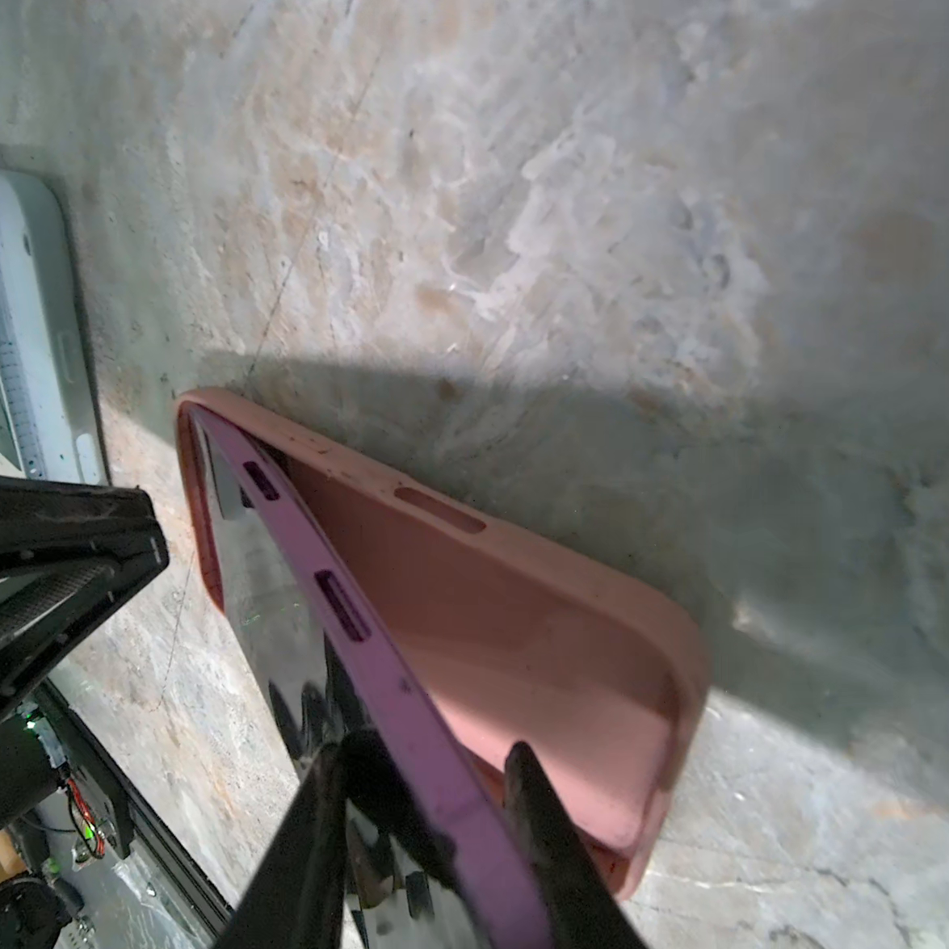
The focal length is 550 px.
<question>Straight-line distance, gripper fingertips to the pink phone case at pixel 501,890 in centimetres?</question>
<answer>3.7</answer>
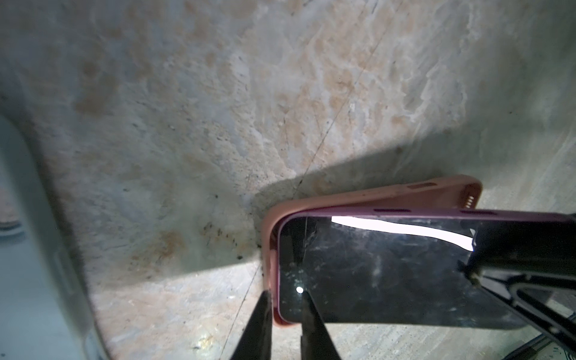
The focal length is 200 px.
<question>Straight-line distance, gripper fingertips to the phone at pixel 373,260 in centimetres?</question>
<answer>4.9</answer>
